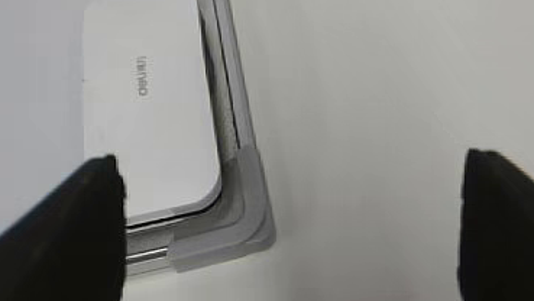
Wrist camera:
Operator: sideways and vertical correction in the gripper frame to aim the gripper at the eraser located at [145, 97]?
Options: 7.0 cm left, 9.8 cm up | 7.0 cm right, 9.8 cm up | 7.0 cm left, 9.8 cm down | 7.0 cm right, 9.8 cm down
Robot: 7.0 cm left, 9.8 cm down
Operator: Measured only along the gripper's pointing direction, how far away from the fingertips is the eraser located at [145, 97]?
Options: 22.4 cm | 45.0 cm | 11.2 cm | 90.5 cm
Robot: 22.4 cm
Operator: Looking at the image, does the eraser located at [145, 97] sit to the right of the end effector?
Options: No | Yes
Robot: No
